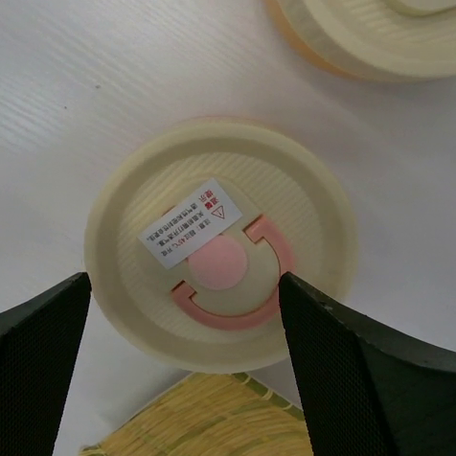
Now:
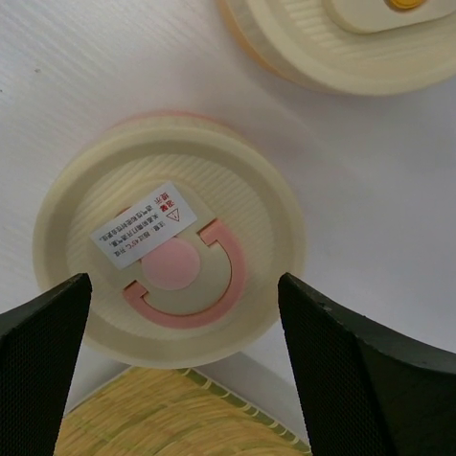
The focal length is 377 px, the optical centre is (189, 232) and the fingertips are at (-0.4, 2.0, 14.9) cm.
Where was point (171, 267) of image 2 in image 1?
[218, 265]
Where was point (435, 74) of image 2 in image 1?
out of view
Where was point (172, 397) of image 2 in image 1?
[232, 408]
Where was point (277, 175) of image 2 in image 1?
[326, 167]
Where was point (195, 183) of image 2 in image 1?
[240, 180]
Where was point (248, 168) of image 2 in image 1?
[295, 161]
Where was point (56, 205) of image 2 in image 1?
[105, 208]
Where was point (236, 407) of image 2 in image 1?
[298, 421]
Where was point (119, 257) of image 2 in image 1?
[166, 256]
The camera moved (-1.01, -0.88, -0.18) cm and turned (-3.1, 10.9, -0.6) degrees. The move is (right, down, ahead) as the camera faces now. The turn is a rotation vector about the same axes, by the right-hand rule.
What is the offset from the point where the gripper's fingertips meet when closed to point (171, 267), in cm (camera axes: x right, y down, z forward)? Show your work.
In image 1: (218, 265)
Lens distortion: small
Without the rotation = (218, 265) rotated by (3.1, -10.9, 0.6) degrees = (146, 244)
Disparity in x = 146 - 171 = -25 px
Pixels from centre = 146 - 189 = -43 px
Depth = (focal length × move right - pixels from centre × move ahead) / disparity = (377 × (-1.01) - (-43) × (-0.18)) / (-25) = (-380.77 - 7.74) / (-25) = -388.51 / (-25) = 15.5 cm
Right of the camera = (x - centre x) × depth / focal length = (171 - 189) × 15.5 / 377 = -0.7 cm
Down from the camera = (y - centre y) × depth / focal length = (267 - 232) × 15.5 / 377 = 1.4 cm
Offset = (right, down, depth) - fingertips = (-0.7, 1.4, 15.5) - (-0.4, 2.0, 14.9) = (-0.3, -0.6, 0.6) cm
Between the fingers? maybe
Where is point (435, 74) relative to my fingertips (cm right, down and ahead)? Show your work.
In image 1: out of view, so can't triangulate
Depth ≈ 13.5 cm
Right of the camera ≈ 9.0 cm
Down from the camera ≈ -5.7 cm
Offset = (right, down, depth) - fingertips = (9.0, -5.7, 13.5) - (-0.4, 2.0, 14.9) = (9.4, -7.7, -1.4) cm
Between the fingers? no
